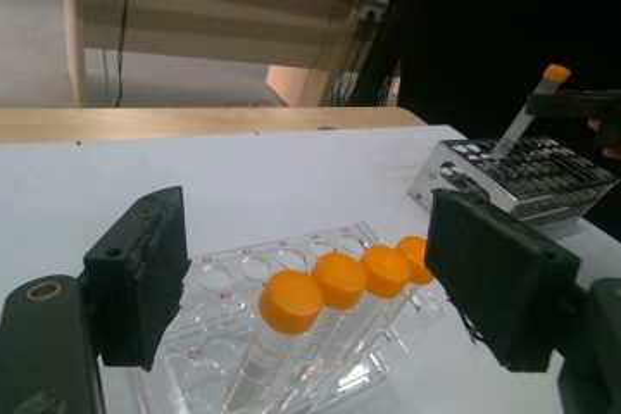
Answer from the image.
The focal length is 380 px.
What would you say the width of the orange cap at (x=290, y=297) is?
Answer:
1.9 cm.
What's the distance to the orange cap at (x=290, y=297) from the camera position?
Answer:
12.7 cm.
